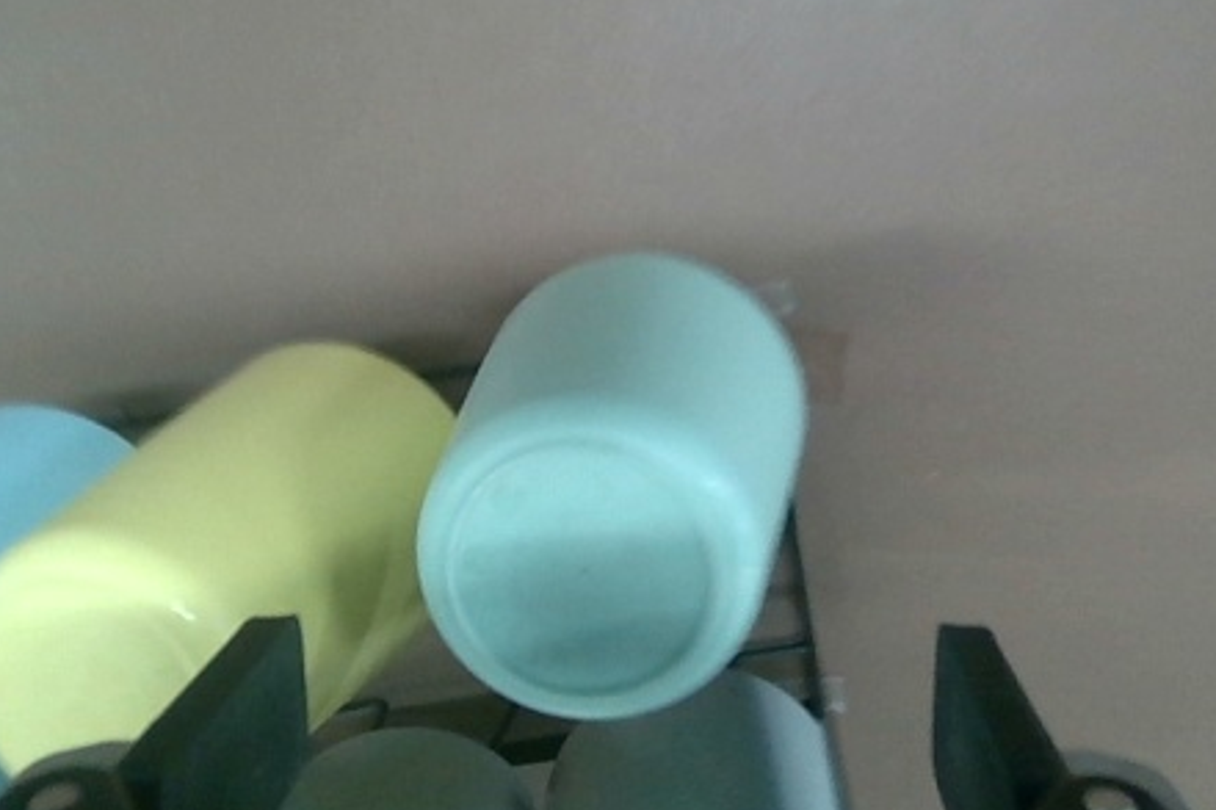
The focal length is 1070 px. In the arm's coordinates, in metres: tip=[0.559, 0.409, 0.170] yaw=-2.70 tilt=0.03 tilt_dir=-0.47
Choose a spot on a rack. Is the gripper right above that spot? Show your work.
Rack: at (794, 592)
Where the gripper would land: (635, 614)
Error right in the picture ≈ 0.039 m
Error up in the picture ≈ -0.064 m (as if seen from straight overhead; perspective puts the point's pixel above the landing spot)
Picture right, in the arm's axes = (cos(yaw), sin(yaw)) = (cos(-2.70), sin(-2.70)) = (-0.904, -0.427)
Picture up, in the arm's axes = (-sin(yaw), cos(yaw)) = (0.427, -0.904)
Move = error right * picture right + error up * picture up = 0.039 * (-0.904, -0.427) + (-0.064) * (0.427, -0.904) = (-0.063, 0.041) m
Target = tip + move = (0.559, 0.409) + (-0.063, 0.041) = (0.496, 0.450) m
Length of the move = sqrt((-0.063)^2 + 0.041^2) = 0.075 m
Lined up (within 0.02 m)? 0.075 >= 0.02, so no
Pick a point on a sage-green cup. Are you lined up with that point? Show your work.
Sage-green cup: at (609, 482)
Where the gripper would land: (635, 614)
Error right in the picture ≈ -0.004 m
Error up in the picture ≈ 0.022 m
Picture right, in the arm's axes = (cos(yaw), sin(yaw)) = (cos(-2.70), sin(-2.70)) = (-0.904, -0.427)
Picture up, in the arm's axes = (-sin(yaw), cos(yaw)) = (0.427, -0.904)
Move = error right * picture right + error up * picture up = -0.004 * (-0.904, -0.427) + 0.022 * (0.427, -0.904) = (0.013, -0.018) m
Target = tip + move = (0.559, 0.409) + (0.013, -0.018) = (0.572, 0.391) m
Length of the move = sqrt(0.013^2 + (-0.018)^2) = 0.022 m
Lined up (within 0.02 m)? 0.022 >= 0.02, so no
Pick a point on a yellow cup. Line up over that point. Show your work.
Yellow cup: at (200, 548)
Where the gripper would land: (635, 614)
Error right in the picture ≈ -0.077 m
Error up in the picture ≈ 0.008 m
Picture right, in the arm's axes = (cos(yaw), sin(yaw)) = (cos(-2.70), sin(-2.70)) = (-0.904, -0.427)
Picture up, in the arm's axes = (-sin(yaw), cos(yaw)) = (0.427, -0.904)
Move = error right * picture right + error up * picture up = -0.077 * (-0.904, -0.427) + 0.008 * (0.427, -0.904) = (0.073, 0.026) m
Target = tip + move = (0.559, 0.409) + (0.073, 0.026) = (0.632, 0.435) m
Length of the move = sqrt(0.073^2 + 0.026^2) = 0.077 m
Lined up to begin with (within 0.02 m)? 0.077 >= 0.02, so no
